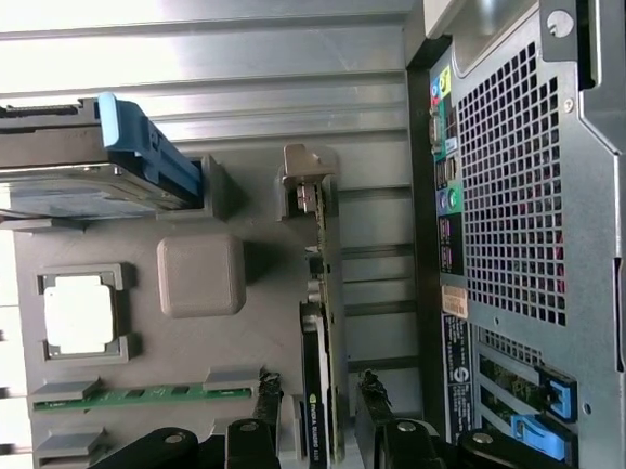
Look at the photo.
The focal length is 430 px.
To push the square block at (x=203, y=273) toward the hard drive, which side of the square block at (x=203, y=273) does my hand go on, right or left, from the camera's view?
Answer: right
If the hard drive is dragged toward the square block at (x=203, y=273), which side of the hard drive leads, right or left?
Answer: right
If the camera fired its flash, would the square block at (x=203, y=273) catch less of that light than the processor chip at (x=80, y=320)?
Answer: no
